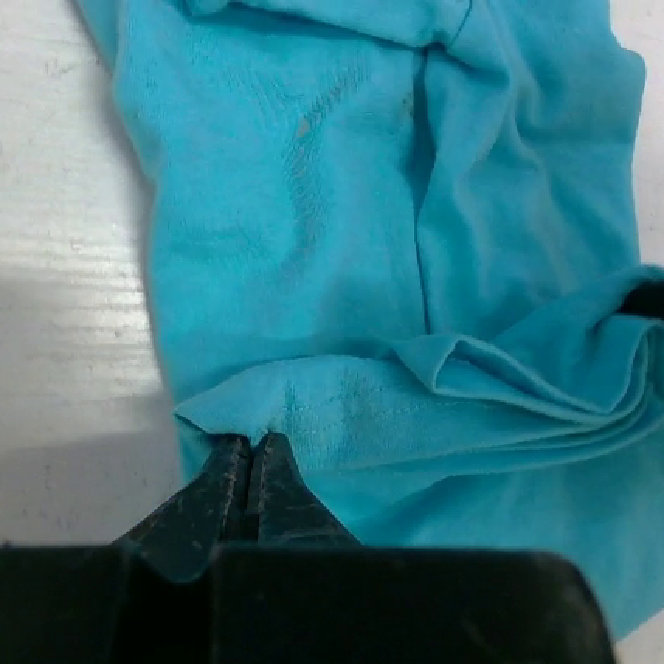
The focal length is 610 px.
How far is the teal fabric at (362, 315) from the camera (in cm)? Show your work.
Actual span ~ 14.4 cm
Opposite edges: (158, 344), (661, 274)
Apparent span = sqrt((661 - 158)**2 + (344 - 274)**2) = 508 px
Distance from the camera = focal length * actual span / apparent span = 610 * 14.4 / 508 = 17.3 cm
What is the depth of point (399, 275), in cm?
18.4
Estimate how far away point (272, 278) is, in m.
0.167
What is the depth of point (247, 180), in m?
0.165
